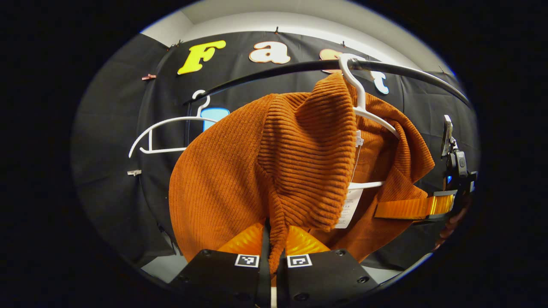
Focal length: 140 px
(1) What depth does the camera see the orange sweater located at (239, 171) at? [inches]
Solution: 4.2 in
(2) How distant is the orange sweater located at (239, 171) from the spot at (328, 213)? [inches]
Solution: 3.1 in
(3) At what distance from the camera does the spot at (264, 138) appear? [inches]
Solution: 4.2 in
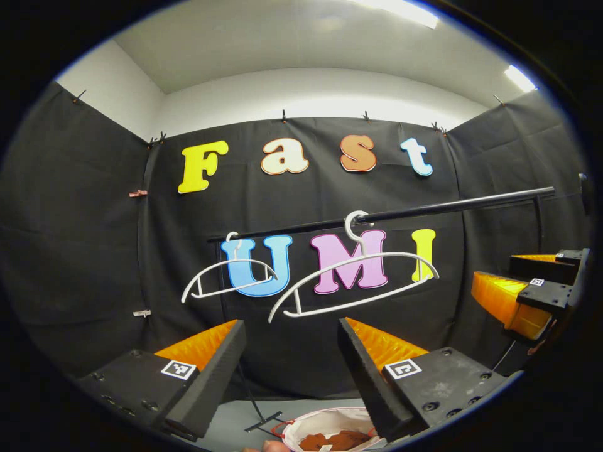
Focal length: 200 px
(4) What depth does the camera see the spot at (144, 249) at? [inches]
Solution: 30.8 in
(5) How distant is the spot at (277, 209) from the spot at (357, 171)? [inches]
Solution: 19.3 in
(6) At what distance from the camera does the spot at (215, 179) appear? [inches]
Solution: 38.6 in
